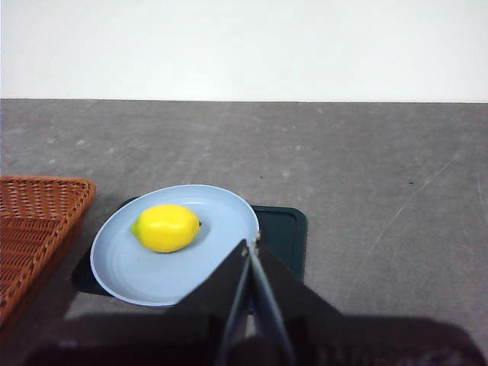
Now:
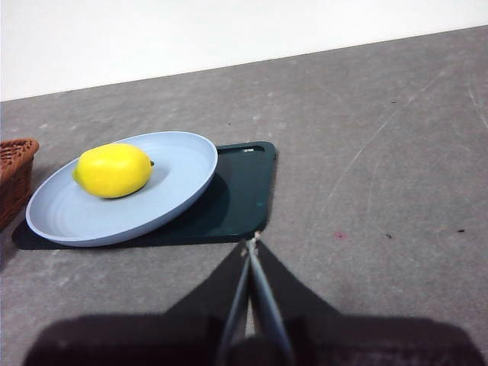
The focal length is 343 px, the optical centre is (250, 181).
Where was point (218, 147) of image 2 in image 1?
[254, 208]
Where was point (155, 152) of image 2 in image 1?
[198, 204]
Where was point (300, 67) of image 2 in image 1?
[326, 119]
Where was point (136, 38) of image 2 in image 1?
[173, 63]
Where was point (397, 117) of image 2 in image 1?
[414, 202]
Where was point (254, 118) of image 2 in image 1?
[284, 175]
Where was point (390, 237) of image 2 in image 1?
hidden
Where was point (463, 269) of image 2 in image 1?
out of view
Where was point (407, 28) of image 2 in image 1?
[428, 94]
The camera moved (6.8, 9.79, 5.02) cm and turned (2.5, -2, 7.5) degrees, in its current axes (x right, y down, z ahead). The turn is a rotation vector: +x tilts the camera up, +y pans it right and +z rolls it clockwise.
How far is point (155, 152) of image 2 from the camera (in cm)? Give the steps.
In image 1: (198, 204)
Lens distortion: small
With the camera's turn undone = (198, 204) rotated by (-2.5, 2, -7.5) degrees = (214, 225)
Parallax in y = 225 - 152 = 73 px
Pixels from centre = 225 - 181 = 44 px
Depth = (focal length * move down - pixels from centre * move ahead) / parallax = (343 * 9.79 - 44 * 5.02) / 73 = (3357.97 - 220.88) / 73 = 3137.09 / 73 = 43.0 cm
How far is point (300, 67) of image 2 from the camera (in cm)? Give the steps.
In image 1: (326, 119)
Lens distortion: small
With the camera's turn undone = (326, 119) rotated by (-2.5, 2, -7.5) degrees = (330, 124)
Parallax in y = 124 - 67 = 57 px
Pixels from centre = 124 - 181 = -57 px
Depth = (focal length * move down - pixels from centre * move ahead) / parallax = (343 * 9.79 - (-57) * 5.02) / 57 = (3357.97 - (-286.14)) / 57 = 3644.11 / 57 = 63.9 cm
